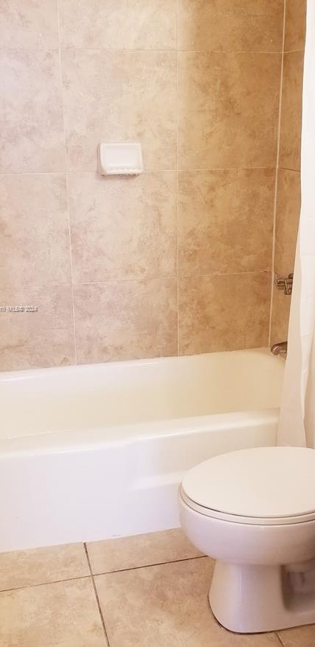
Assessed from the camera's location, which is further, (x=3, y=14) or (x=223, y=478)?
(x=3, y=14)

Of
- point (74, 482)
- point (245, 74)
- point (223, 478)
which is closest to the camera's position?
point (223, 478)

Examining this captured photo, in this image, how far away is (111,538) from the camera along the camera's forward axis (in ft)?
7.55

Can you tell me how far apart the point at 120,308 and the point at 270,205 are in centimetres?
77

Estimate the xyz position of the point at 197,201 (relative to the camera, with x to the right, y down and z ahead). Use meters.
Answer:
(0.17, -0.50, 2.74)

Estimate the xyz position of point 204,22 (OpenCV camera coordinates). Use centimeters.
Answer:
(18, -115, 254)

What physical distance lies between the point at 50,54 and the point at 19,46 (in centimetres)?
11

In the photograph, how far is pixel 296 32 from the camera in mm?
2520

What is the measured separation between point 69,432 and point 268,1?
1.80 m

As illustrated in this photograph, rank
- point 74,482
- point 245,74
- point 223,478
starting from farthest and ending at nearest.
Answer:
point 245,74, point 74,482, point 223,478

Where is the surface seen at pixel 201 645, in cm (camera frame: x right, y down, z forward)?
(12, 88, 185)

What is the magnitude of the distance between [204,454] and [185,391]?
23.7 inches

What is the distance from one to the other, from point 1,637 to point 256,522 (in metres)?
0.80

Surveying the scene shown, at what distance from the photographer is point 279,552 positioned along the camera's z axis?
1.74 m

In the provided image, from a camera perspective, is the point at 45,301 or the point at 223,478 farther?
the point at 45,301

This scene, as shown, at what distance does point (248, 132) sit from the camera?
2.71 metres

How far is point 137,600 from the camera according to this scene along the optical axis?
2.02 m

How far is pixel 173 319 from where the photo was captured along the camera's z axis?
113 inches

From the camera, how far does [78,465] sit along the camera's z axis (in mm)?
2216

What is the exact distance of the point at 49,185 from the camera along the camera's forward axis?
2.58 metres

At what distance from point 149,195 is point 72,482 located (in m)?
1.16

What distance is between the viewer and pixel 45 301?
2.71m

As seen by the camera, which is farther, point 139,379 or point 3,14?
point 139,379
